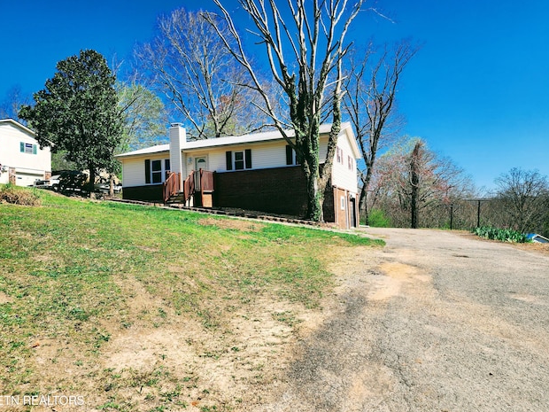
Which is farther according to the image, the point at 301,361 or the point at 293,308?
the point at 293,308

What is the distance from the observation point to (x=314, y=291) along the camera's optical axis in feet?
19.6

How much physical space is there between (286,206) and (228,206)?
3.55 meters

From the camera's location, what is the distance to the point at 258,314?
4.88 metres

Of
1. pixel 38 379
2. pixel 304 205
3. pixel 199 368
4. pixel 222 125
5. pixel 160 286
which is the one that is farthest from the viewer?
pixel 222 125

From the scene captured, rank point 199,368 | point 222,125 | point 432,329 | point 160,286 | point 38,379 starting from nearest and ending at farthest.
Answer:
1. point 38,379
2. point 199,368
3. point 432,329
4. point 160,286
5. point 222,125

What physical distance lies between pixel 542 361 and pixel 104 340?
14.5ft

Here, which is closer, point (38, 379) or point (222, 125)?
point (38, 379)

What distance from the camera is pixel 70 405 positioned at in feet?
8.86

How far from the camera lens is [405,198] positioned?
109 feet

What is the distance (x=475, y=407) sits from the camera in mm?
2733

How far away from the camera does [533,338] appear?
394 cm

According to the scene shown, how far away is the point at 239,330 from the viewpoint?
4362 millimetres

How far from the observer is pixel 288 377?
3.29 metres

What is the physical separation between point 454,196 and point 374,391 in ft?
107

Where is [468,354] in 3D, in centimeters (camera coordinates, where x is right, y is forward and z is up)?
(202, 358, -155)

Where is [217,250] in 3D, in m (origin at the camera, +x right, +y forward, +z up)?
(-1.28, 7.77, -0.99)

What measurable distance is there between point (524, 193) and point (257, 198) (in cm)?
2133

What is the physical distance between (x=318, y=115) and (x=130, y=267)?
43.8ft

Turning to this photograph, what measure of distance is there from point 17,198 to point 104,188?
18.3 m

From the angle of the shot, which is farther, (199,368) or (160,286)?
(160,286)

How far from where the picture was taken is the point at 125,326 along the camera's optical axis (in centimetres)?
392

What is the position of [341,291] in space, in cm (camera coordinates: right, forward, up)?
(117, 603, -150)
